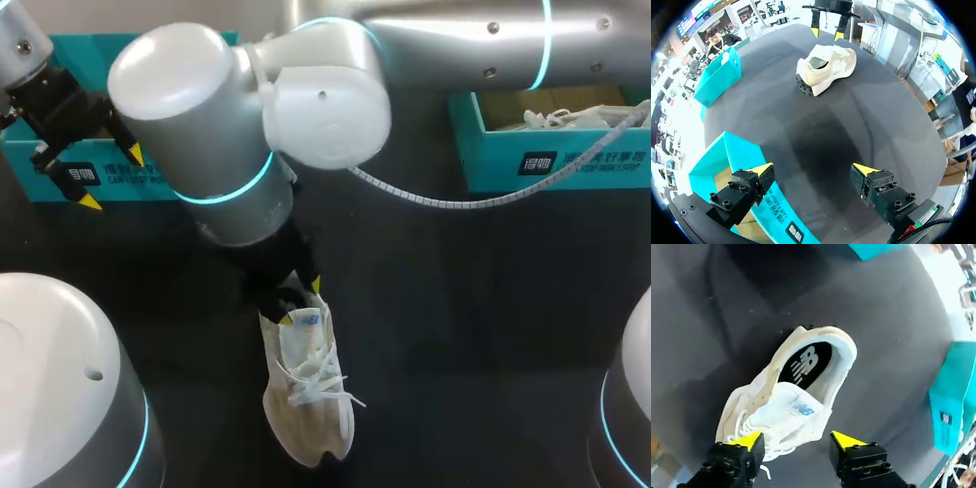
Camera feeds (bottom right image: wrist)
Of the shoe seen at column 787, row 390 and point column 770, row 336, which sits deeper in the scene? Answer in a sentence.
Given the shoe seen at column 787, row 390 and point column 770, row 336, the farther one from the lens is point column 770, row 336.

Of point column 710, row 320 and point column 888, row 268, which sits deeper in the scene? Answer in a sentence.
Given point column 710, row 320 and point column 888, row 268, the farther one from the lens is point column 888, row 268.

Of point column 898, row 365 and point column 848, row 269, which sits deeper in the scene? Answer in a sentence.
Given point column 898, row 365 and point column 848, row 269, the farther one from the lens is point column 898, row 365.

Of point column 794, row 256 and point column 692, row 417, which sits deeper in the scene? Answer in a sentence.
Given point column 794, row 256 and point column 692, row 417, the farther one from the lens is point column 794, row 256.

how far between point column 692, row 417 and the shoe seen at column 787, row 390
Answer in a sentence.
A string stretched from point column 692, row 417 to the shoe seen at column 787, row 390 would measure 22.0cm.

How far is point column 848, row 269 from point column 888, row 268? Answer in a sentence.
Point column 848, row 269 and point column 888, row 268 sit about 14.0cm from each other.

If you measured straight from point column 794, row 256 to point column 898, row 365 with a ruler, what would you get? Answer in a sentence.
The distance separating point column 794, row 256 and point column 898, row 365 is roughly 33.0cm.

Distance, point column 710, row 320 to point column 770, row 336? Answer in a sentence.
From point column 710, row 320 to point column 770, row 336 it is 11.4cm.

